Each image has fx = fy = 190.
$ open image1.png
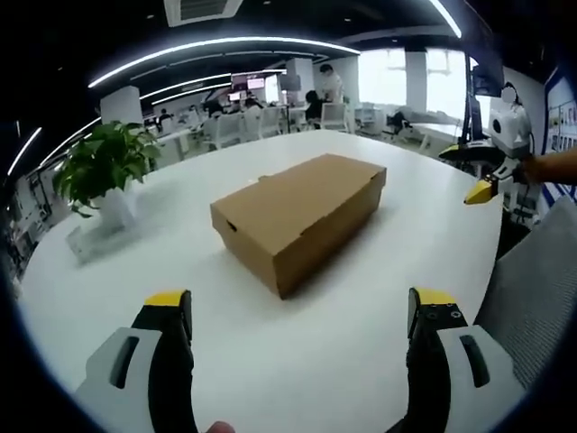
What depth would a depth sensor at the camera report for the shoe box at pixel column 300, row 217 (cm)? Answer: About 22.9 cm
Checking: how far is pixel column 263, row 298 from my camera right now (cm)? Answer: About 23.3 cm
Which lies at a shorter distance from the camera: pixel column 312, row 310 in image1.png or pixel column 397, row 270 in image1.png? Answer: Pixel column 312, row 310 in image1.png
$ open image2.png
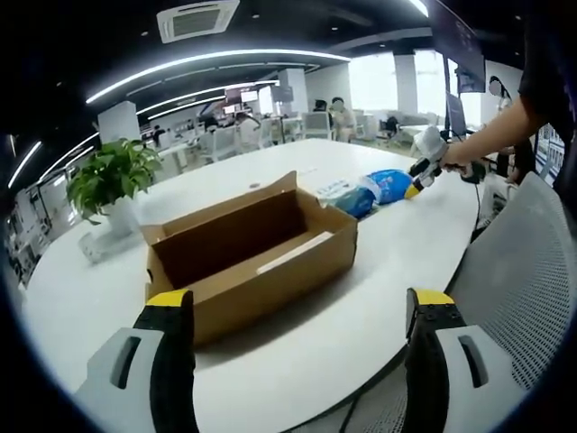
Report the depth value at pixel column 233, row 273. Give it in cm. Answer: About 30.2 cm
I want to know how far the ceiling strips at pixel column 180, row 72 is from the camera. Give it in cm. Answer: About 335.4 cm
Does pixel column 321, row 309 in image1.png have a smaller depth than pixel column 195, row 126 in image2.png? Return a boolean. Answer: True
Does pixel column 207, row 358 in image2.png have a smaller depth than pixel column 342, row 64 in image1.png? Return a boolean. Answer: True
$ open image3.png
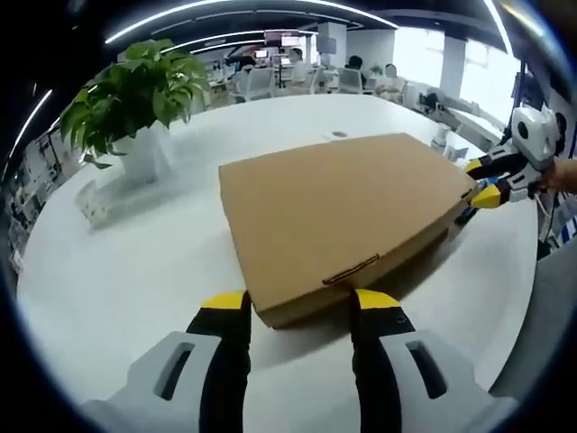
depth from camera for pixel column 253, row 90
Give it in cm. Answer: About 210.9 cm
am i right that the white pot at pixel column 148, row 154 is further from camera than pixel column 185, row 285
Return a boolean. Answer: True
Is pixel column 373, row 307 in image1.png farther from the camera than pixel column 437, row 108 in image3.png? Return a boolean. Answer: False
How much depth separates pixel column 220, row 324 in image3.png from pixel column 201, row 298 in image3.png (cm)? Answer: About 10.3 cm
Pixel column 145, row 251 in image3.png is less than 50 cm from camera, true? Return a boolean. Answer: True
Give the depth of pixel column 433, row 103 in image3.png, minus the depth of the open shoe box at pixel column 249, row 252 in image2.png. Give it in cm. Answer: 293.7 cm
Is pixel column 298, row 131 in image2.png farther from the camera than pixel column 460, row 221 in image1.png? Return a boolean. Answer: True
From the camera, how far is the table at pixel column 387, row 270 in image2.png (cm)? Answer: About 27.2 cm
